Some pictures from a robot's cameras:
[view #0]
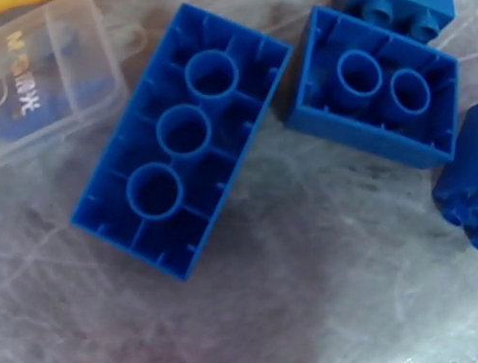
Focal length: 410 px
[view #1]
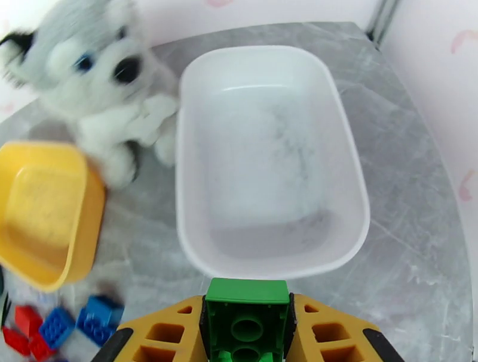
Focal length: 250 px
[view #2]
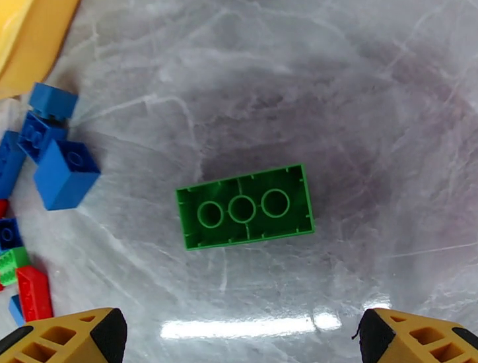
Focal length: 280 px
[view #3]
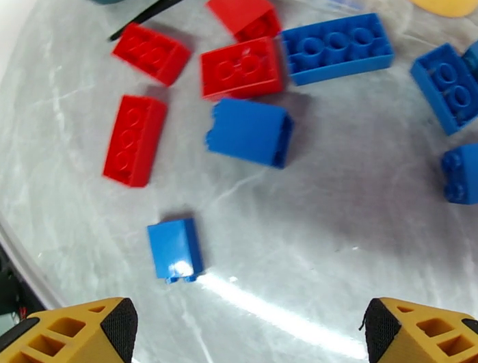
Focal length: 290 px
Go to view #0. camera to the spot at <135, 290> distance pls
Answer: 11.2 cm
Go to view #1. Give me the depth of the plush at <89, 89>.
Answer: 13.4 cm
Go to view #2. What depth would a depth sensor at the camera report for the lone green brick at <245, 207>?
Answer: 13.2 cm
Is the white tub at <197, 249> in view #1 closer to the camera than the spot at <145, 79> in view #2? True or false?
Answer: false
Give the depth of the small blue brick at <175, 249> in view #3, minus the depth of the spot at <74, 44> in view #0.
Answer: 8.1 cm
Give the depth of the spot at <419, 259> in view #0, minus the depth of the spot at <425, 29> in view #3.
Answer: -2.6 cm
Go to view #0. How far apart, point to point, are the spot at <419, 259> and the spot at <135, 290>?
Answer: 8.9 cm
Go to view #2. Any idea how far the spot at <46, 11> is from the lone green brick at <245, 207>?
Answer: 23.0 cm
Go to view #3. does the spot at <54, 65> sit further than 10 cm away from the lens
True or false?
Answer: true
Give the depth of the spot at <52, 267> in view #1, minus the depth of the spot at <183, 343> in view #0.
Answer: 12.3 cm
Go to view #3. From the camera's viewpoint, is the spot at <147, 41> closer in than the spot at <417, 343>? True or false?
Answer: false
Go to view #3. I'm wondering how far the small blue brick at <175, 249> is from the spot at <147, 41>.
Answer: 15.7 cm
